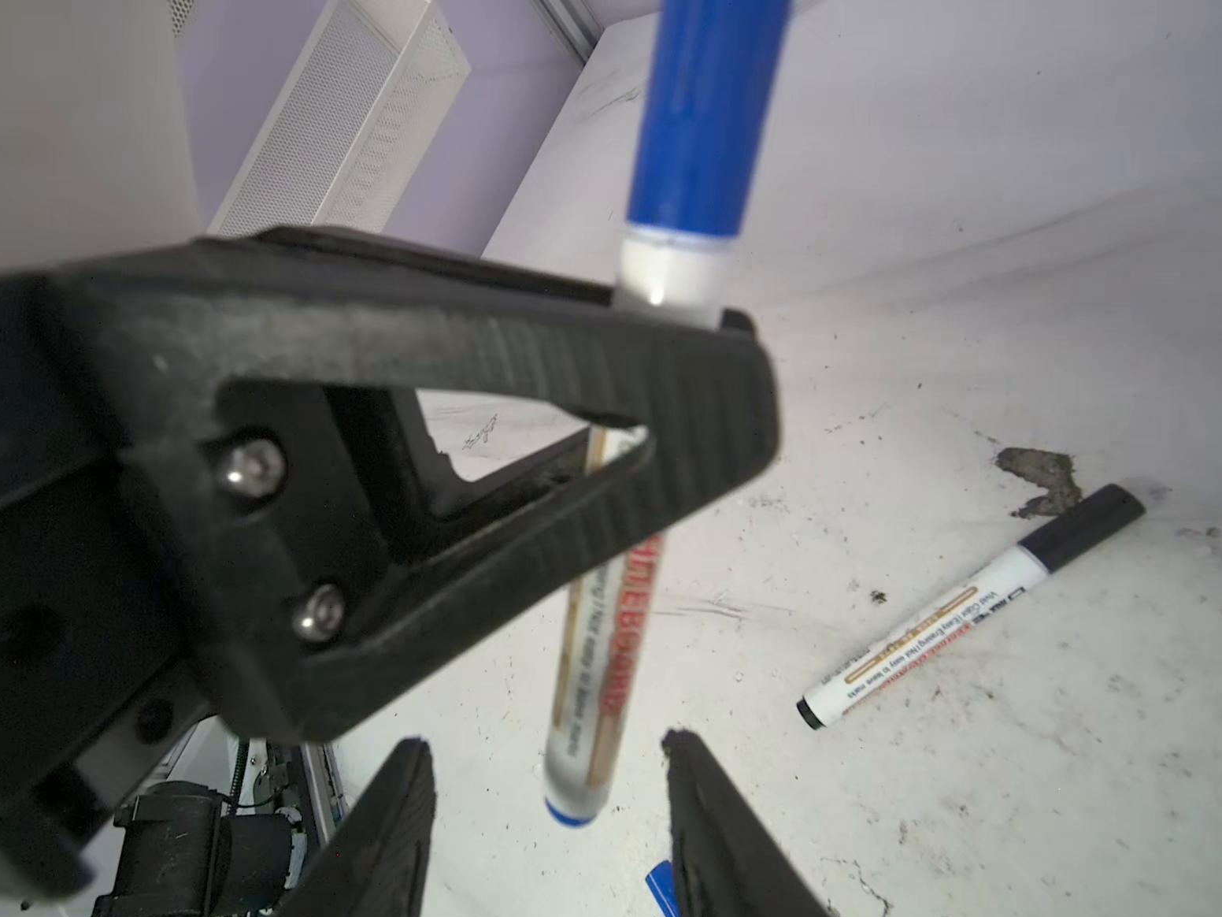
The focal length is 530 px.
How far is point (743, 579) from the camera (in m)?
0.28
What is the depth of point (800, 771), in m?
0.23
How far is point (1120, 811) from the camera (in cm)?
16.8
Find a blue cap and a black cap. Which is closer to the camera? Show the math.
Blue cap: at (720, 37), depth: about 5.2 cm
Black cap: at (1088, 523), depth: about 18.7 cm
Compare the depths: 5.2 < 18.7
Closer: blue cap
